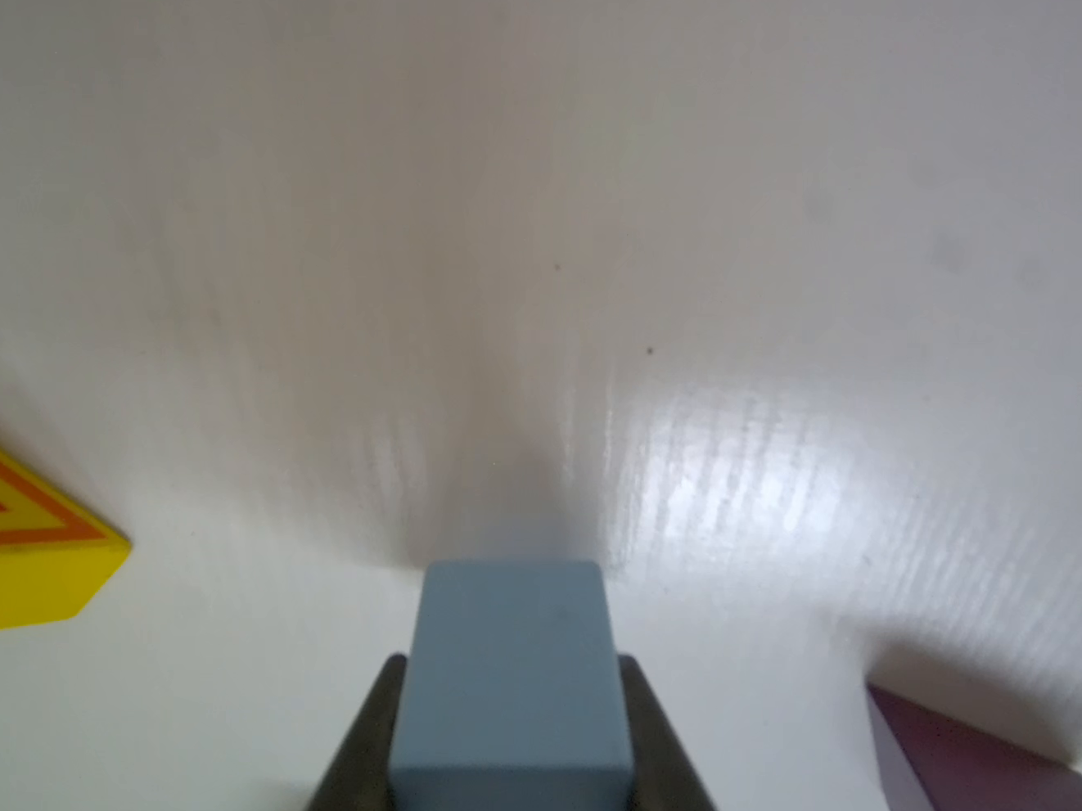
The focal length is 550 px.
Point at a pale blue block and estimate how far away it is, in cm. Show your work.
Location: (511, 759)
Edges: (398, 713), (624, 713)
Size in pixels = 624 − 398 = 226 px
Physical size ≈ 2.9 cm
Depth = focal length × physical size / size in pixels = 550 × 2.9 / 226 = 7.1 cm
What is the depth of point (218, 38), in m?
0.07
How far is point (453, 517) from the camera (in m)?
0.10
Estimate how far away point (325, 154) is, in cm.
8.0
